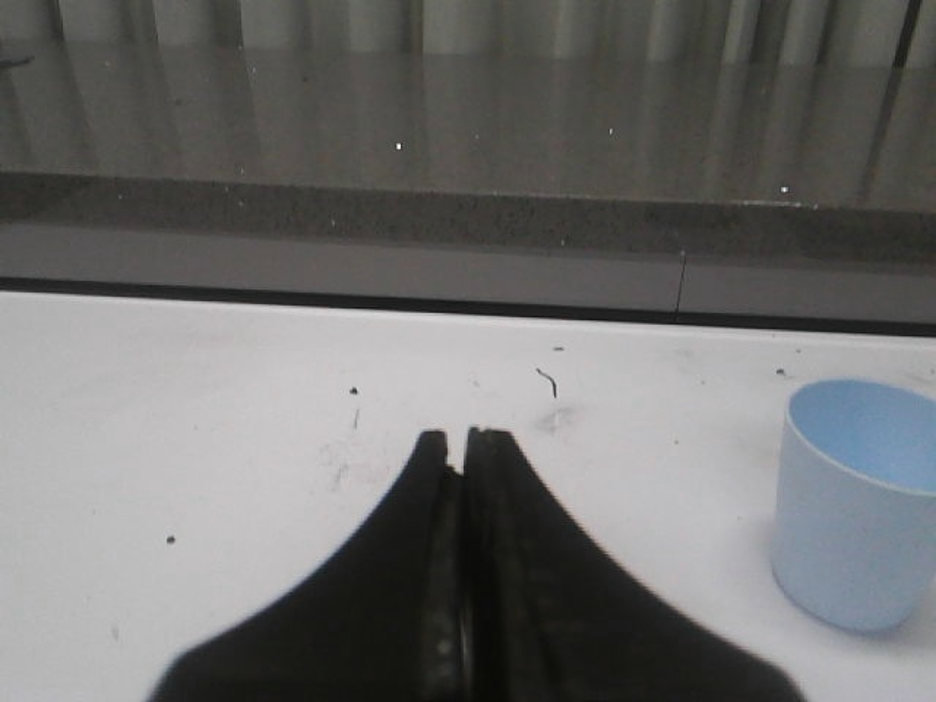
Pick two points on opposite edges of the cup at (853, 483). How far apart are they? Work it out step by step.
True span ~ 10.4 cm
Edges: (853, 379), (853, 629)
Span in the image = 629 - 379 = 250 px
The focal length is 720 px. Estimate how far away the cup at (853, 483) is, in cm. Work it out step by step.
Distance from the camera = focal length * true span / span in the image = 720 * 10.4 / 250 = 30.0 cm
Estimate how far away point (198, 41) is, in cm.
113.2
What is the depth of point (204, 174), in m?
0.536
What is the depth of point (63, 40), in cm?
115.7
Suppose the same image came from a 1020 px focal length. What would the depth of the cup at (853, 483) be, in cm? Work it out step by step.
Distance from the camera = focal length * true span / span in the image = 1020 * 10.4 / 250 = 42.4 cm
